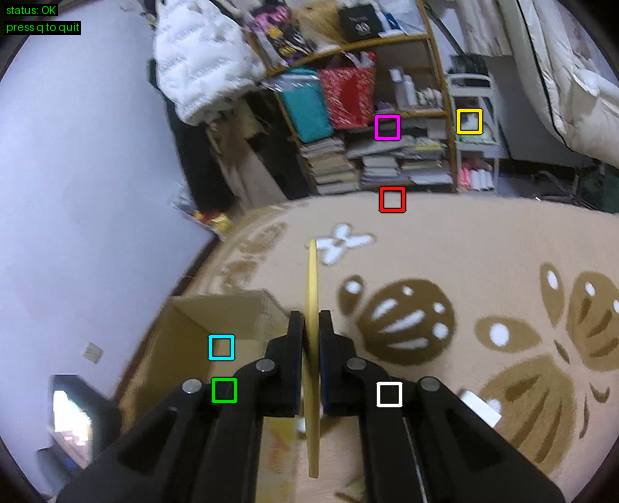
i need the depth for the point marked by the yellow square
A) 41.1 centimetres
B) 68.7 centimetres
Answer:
B
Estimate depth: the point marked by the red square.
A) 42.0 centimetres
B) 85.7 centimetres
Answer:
A
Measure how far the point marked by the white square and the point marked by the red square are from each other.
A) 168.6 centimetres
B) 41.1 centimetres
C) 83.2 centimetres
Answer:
B
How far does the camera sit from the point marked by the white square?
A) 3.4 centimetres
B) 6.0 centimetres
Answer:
B
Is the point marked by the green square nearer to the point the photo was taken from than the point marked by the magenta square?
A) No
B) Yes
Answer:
B
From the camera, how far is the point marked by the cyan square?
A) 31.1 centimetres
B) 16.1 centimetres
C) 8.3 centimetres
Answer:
A
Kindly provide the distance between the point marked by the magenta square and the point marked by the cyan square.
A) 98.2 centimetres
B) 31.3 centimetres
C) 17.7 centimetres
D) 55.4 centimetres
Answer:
A
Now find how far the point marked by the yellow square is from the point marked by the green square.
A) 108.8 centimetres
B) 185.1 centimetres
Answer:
A
